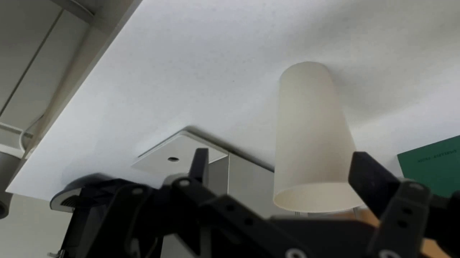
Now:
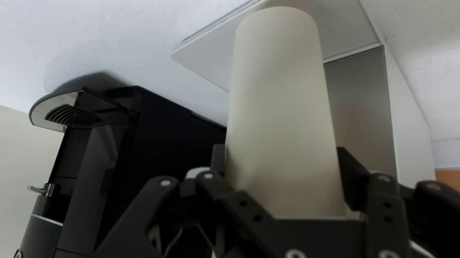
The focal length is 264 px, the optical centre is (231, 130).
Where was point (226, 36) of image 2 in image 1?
[154, 156]
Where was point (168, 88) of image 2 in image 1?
[138, 178]
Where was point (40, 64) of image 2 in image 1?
[59, 172]
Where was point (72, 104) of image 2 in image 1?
[78, 194]
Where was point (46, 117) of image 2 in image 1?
[61, 203]
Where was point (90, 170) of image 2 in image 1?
[88, 237]
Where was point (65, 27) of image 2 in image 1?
[75, 155]
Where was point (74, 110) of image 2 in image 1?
[79, 198]
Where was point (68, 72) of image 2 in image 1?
[76, 175]
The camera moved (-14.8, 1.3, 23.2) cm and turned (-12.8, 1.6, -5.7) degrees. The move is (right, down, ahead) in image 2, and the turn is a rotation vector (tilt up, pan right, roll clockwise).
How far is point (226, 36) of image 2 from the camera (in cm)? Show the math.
Same point in image 1: (154, 156)
Lens distortion: small
Without the rotation = (154, 156) rotated by (12.8, -1.6, 5.7) degrees = (146, 89)
Disparity in x = 146 - 226 = -80 px
Pixels from centre = 146 - 231 = -85 px
Depth = (focal length * move right - pixels from centre * move ahead) / disparity = (264 * (-14.8) - (-85) * 23.2) / (-80) = (-3907.2 - (-1972)) / (-80) = -1935.2 / (-80) = 24.2 cm
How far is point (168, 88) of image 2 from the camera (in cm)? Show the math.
Same point in image 1: (138, 178)
Lens distortion: small
Without the rotation = (138, 178) rotated by (12.8, -1.6, 5.7) degrees = (129, 109)
Disparity in x = 129 - 168 = -39 px
Pixels from centre = 129 - 231 = -102 px
Depth = (focal length * move right - pixels from centre * move ahead) / disparity = (264 * (-14.8) - (-102) * 23.2) / (-39) = (-3907.2 - (-2366.4)) / (-39) = -1540.8 / (-39) = 39.5 cm
